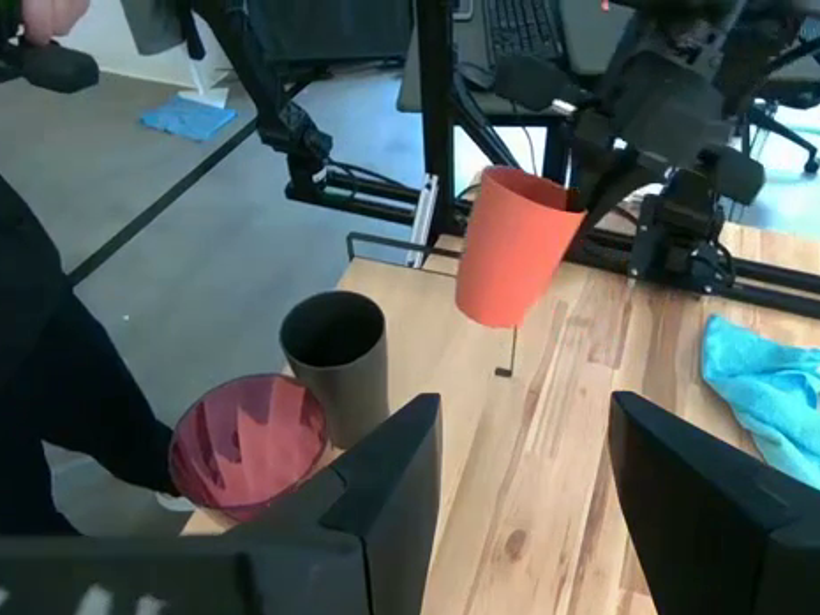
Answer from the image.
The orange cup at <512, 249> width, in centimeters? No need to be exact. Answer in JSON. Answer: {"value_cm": 7}
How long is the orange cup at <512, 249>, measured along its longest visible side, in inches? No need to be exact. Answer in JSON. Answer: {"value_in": 4}
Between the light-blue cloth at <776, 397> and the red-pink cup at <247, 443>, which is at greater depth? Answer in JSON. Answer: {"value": "light-blue cloth"}
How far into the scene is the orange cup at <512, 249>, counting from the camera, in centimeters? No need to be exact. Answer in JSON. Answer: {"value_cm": 39}
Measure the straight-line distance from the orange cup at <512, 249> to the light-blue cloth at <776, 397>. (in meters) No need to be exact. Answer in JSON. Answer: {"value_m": 0.45}
